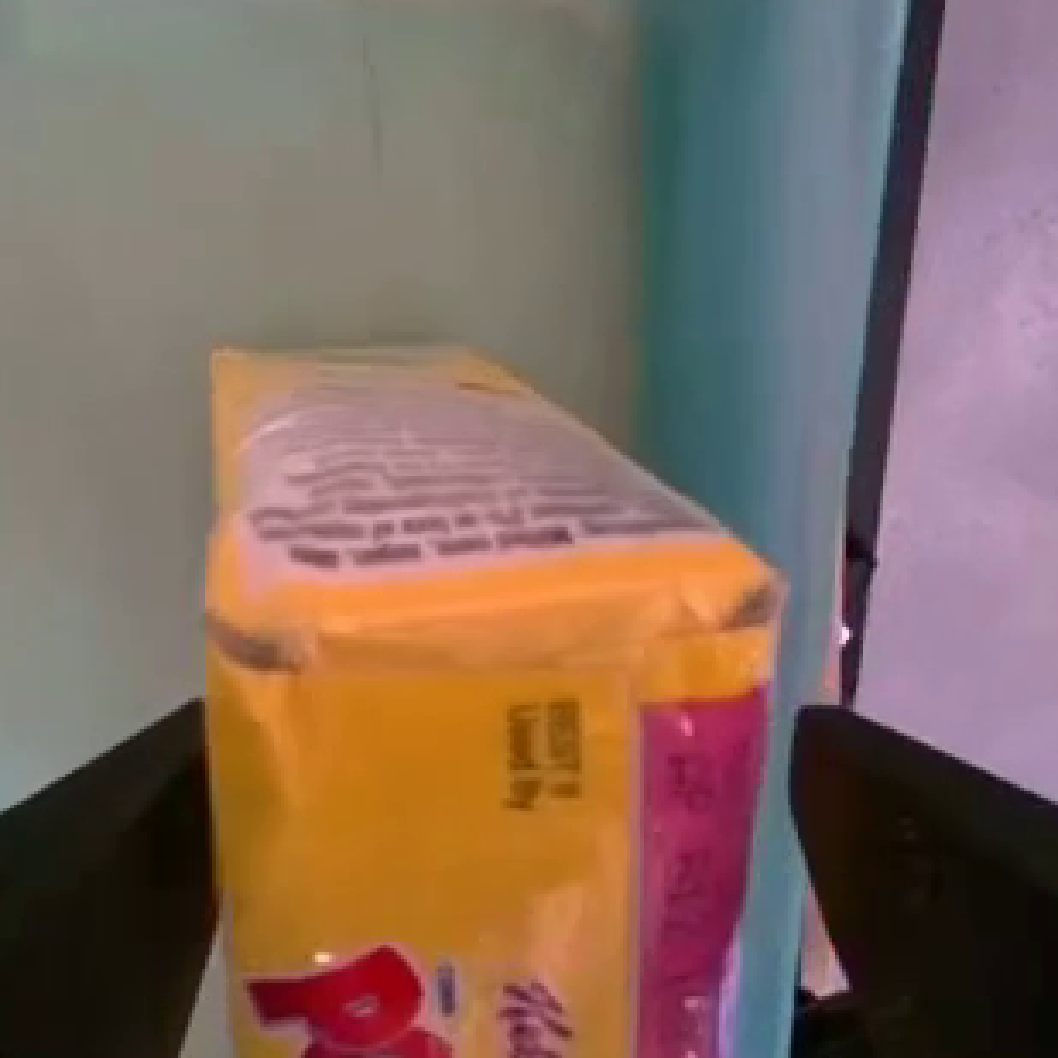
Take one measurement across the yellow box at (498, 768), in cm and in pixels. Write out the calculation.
True size ≈ 3.8 cm
Opposite edges: (210, 768), (761, 768)
Apparent size = 761 − 210 = 551 px
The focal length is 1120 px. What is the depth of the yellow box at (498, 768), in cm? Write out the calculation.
Distance from the camera = focal length × true size / apparent size = 1120 × 3.8 / 551 = 7.7 cm
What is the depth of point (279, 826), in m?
0.07
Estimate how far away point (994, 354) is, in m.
1.12
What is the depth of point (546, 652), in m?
0.07
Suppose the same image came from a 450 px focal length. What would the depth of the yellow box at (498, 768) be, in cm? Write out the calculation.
Distance from the camera = focal length × true size / apparent size = 450 × 3.8 / 551 = 3.1 cm
